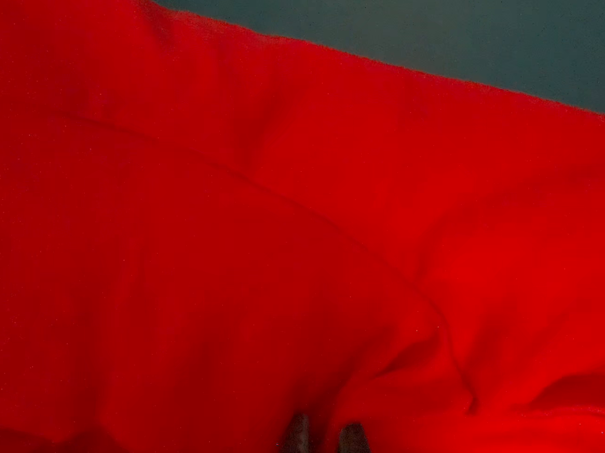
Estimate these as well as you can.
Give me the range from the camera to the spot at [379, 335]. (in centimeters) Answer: About 9 centimeters
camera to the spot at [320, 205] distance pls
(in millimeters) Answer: About 96 millimeters
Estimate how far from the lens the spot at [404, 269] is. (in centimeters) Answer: About 9 centimeters
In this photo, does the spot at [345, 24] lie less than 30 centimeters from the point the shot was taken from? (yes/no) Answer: Yes
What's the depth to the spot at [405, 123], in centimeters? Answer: About 10 centimeters
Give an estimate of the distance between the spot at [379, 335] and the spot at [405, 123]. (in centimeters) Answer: About 6 centimeters
